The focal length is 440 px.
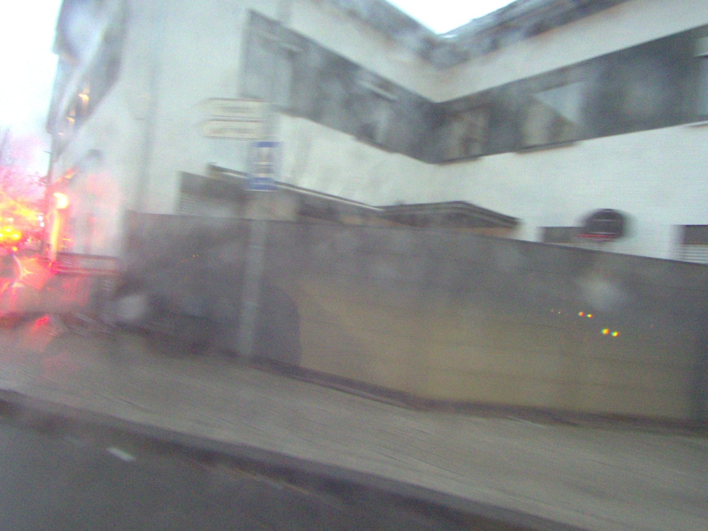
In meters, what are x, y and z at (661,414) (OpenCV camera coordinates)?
(3.68, 1.72, 5.37)

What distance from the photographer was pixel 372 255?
527 centimetres

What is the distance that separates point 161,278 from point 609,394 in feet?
21.2

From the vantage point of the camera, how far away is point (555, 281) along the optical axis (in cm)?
515

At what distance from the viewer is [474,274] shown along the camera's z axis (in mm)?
4996

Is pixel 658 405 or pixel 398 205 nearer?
pixel 658 405

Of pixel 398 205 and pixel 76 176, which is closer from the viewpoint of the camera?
pixel 398 205

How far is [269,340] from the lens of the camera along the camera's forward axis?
5.86 meters

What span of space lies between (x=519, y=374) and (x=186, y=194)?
21.2ft

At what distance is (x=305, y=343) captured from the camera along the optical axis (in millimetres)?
5571

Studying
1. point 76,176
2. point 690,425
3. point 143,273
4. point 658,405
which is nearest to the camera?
point 658,405

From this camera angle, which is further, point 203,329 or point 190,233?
point 190,233

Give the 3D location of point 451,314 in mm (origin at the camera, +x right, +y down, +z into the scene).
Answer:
(1088, 534, 4959)

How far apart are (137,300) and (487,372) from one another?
557 cm

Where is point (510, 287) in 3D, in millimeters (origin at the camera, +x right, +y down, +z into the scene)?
(1782, 249, 5080)

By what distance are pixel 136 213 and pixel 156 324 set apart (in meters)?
2.63

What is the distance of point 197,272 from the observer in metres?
6.55

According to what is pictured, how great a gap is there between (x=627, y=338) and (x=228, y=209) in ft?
22.9

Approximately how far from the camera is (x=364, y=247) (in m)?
5.32

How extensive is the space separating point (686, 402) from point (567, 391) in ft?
5.19

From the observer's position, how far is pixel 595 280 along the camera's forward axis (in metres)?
5.23

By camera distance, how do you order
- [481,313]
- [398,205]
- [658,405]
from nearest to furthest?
1. [481,313]
2. [658,405]
3. [398,205]

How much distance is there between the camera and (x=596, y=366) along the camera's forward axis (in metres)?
5.23
